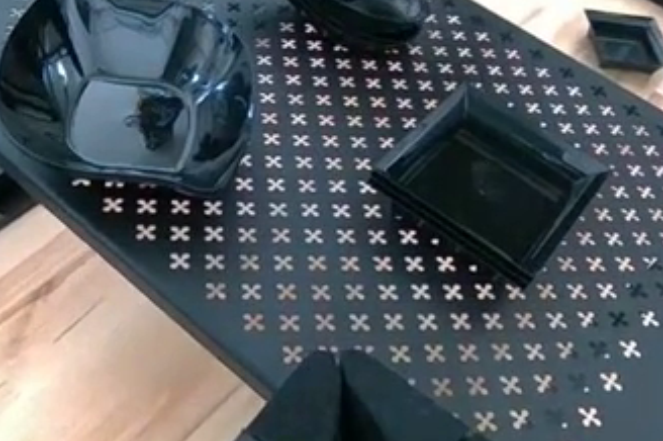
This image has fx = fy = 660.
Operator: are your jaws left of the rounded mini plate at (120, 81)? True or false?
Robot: false
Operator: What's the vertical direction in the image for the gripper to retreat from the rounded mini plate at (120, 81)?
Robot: down
